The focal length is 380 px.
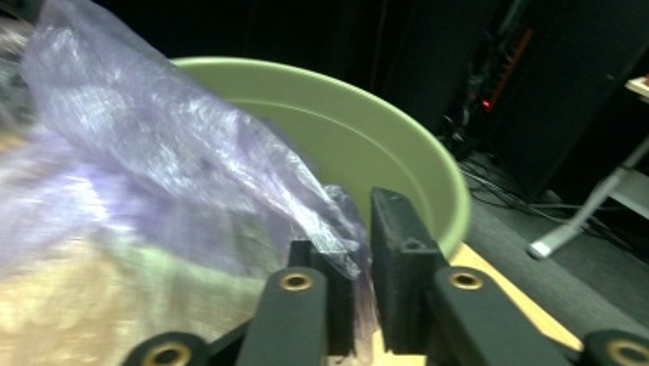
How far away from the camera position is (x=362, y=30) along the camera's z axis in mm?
1489

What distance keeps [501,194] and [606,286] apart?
1.900 feet

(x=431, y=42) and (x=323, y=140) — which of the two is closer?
(x=323, y=140)

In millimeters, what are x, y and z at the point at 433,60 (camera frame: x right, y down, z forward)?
(424, -477, 1478)

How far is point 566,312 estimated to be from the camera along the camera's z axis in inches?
53.89

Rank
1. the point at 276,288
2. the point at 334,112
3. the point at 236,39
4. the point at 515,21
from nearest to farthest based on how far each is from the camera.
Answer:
1. the point at 276,288
2. the point at 334,112
3. the point at 236,39
4. the point at 515,21

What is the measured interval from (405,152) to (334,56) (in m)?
1.35

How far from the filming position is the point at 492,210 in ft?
5.84

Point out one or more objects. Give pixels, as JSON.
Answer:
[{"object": "bag", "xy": [175, 145]}]

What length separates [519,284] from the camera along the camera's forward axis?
142.4cm

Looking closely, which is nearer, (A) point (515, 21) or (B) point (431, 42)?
(B) point (431, 42)

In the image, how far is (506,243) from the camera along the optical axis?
63.38 inches

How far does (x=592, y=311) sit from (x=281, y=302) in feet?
5.72

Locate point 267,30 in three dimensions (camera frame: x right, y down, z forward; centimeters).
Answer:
(-21.2, -57.2, 143.0)

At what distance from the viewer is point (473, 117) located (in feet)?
6.43

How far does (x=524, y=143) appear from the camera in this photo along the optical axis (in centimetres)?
177.6

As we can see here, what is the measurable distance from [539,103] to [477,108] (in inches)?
12.14

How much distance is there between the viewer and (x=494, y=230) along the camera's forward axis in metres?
1.66
